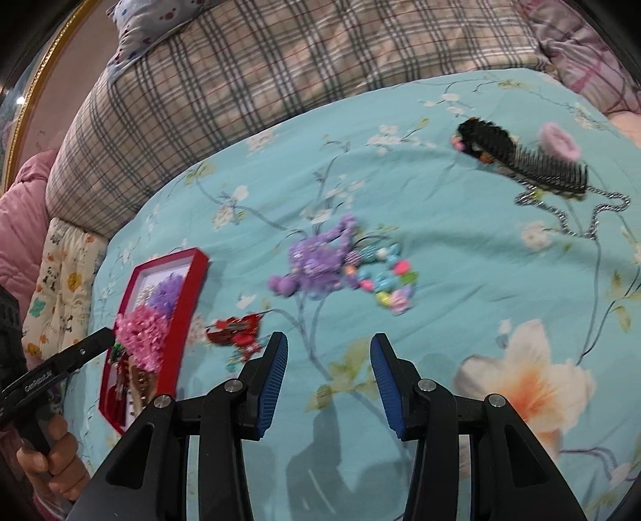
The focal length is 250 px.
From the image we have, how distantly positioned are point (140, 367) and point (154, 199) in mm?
379

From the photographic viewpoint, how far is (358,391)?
0.489 ft

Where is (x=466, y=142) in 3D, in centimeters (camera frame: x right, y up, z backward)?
(13.9, 13.2, -19.0)

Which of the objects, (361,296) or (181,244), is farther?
(181,244)

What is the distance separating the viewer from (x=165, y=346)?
0.23m

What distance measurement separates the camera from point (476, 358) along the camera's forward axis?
12.2 centimetres

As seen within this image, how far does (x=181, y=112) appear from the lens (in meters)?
0.33

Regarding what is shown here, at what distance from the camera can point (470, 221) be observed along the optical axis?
0.16m

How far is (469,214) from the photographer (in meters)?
0.17

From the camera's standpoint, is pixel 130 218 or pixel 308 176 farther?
pixel 130 218

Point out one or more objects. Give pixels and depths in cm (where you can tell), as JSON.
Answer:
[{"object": "pink hair tie", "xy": [559, 142]}, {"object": "black comb clip", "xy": [521, 156], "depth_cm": 16.2}, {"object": "silver chain", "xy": [577, 212]}]

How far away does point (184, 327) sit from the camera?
26.3 centimetres

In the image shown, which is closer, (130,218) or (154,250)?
(154,250)

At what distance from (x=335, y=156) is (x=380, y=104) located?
12.5cm

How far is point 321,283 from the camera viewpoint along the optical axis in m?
0.20

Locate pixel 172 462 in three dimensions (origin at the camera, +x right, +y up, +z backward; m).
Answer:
(-0.044, -0.054, -0.045)

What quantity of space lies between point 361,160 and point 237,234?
18.7cm

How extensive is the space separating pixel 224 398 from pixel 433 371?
4.62 inches
